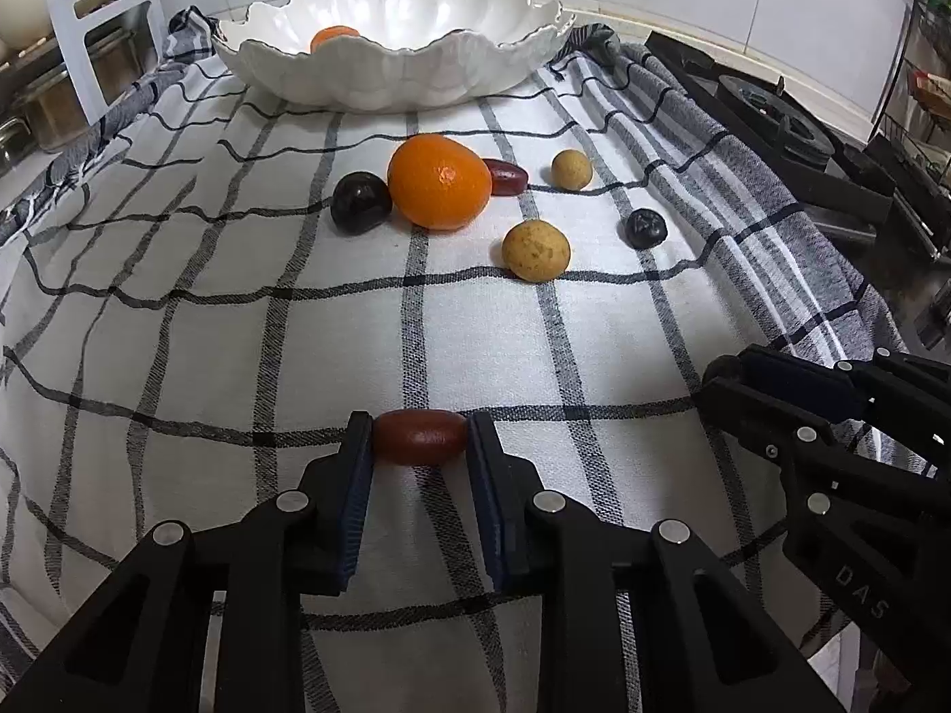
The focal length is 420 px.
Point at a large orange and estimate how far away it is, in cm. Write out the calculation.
Pixel: (441, 184)
Opposite edges: (391, 159), (483, 208)
Size in the image = √((483 - 391)² + (208 - 159)²) = 104 px
Actual size ≈ 4.4 cm
Depth = focal length × actual size / size in the image = 420 × 4.4 / 104 = 17.8 cm
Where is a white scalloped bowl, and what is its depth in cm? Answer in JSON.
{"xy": [425, 49], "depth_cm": 18.7}
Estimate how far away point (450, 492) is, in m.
0.119
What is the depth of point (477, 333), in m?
0.154
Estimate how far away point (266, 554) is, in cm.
5.8
